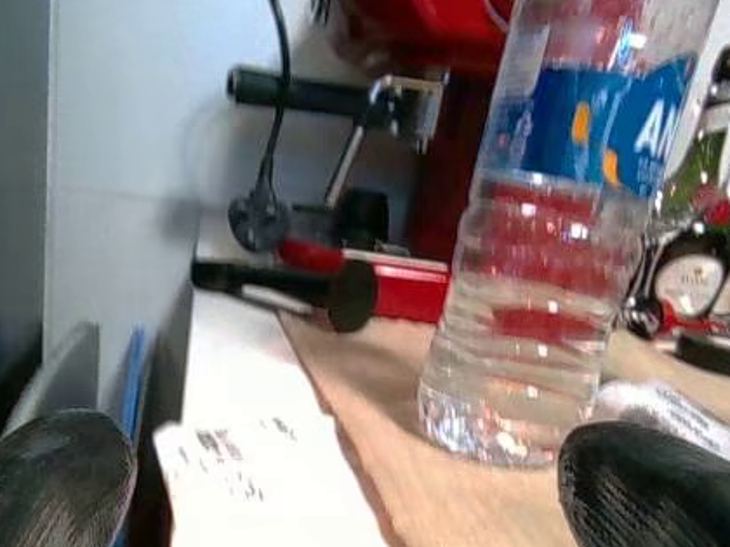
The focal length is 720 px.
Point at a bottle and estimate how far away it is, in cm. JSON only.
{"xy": [565, 219], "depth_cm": 23.2}
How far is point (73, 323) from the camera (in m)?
0.703
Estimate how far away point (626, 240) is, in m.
0.234
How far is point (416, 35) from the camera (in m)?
0.455
